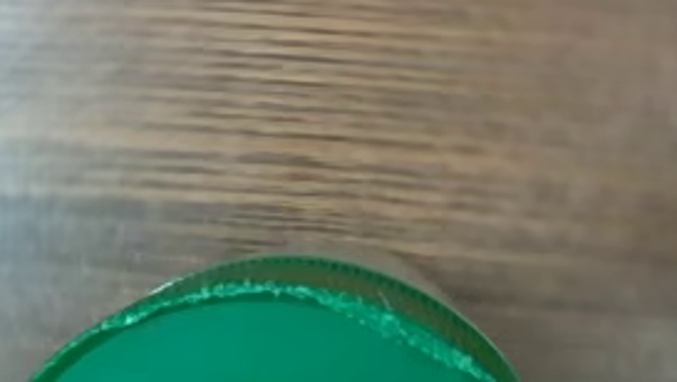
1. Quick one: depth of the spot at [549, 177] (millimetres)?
165 mm.
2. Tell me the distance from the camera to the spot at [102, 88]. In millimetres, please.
163 mm.
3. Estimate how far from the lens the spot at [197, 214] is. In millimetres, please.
163 mm.
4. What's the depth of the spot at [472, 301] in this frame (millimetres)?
164 mm.
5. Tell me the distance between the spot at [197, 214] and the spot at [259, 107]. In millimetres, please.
25 mm.
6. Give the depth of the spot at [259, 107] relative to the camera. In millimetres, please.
164 mm.
